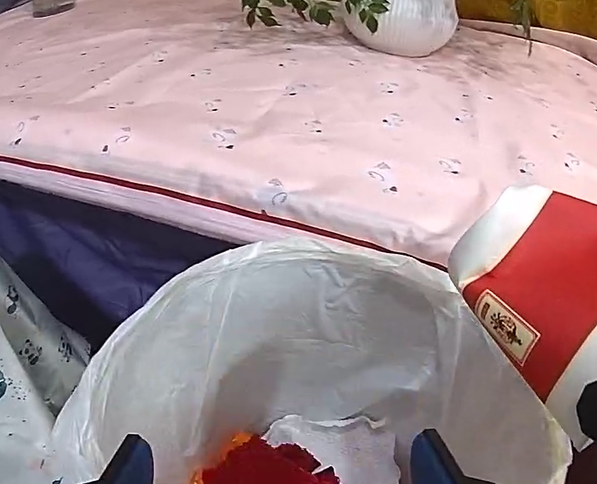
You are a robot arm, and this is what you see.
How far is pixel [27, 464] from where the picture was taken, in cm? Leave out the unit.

19

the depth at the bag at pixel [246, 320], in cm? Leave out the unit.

32

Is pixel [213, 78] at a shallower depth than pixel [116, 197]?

no

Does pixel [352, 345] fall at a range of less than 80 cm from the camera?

yes

